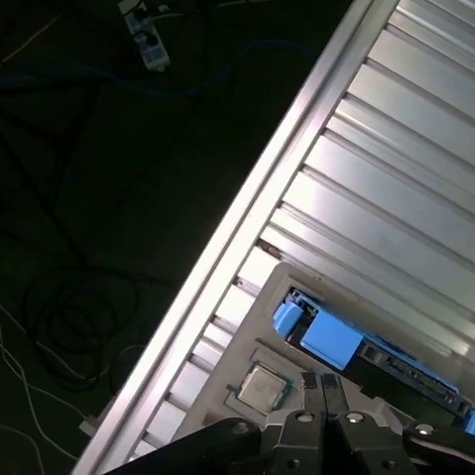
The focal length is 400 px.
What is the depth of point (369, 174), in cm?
36.8
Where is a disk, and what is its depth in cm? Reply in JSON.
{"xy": [326, 337], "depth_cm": 20.1}
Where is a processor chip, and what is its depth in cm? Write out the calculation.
Position in the image: (262, 385)
Endpoints: (245, 379), (280, 400)
Size in the image = √((280 − 245)² + (400 − 379)²) = 41 px
Real size ≈ 3.4 cm
Distance from the camera = focal length × real size / size in the image = 400 × 3.4 / 41 = 33.2 cm
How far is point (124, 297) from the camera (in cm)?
116.2
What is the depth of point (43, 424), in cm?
115.5
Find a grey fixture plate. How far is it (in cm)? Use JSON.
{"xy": [236, 355], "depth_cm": 34.7}
